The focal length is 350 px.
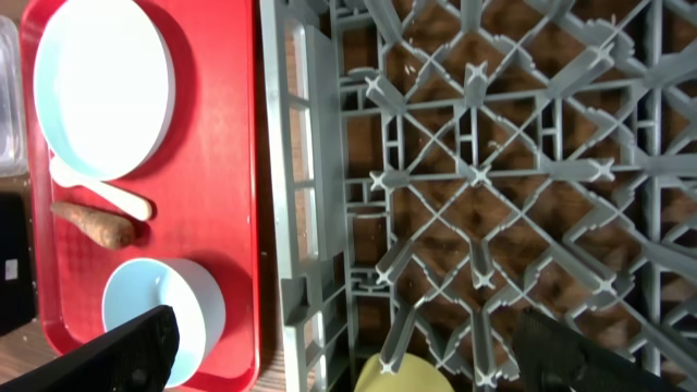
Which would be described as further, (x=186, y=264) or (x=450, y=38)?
(x=186, y=264)

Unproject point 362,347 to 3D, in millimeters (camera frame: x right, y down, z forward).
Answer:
(14, 126, 292)

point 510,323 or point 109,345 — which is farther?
point 510,323

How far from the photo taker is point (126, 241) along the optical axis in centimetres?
35.2

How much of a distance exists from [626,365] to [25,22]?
0.557 meters

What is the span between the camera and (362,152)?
284mm

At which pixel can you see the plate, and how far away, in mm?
(104, 87), 364 mm

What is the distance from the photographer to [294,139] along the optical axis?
233 millimetres

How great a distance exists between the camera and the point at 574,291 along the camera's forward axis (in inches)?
9.64

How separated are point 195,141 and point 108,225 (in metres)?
0.122

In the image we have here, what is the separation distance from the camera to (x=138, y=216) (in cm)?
35.7

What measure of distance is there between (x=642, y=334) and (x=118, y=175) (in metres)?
0.450

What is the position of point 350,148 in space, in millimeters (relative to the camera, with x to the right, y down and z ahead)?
(4, -38, 287)

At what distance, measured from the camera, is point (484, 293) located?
0.860 feet

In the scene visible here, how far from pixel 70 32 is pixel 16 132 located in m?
0.146

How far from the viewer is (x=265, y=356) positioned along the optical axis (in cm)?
33.2

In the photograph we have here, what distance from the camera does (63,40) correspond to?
1.207ft
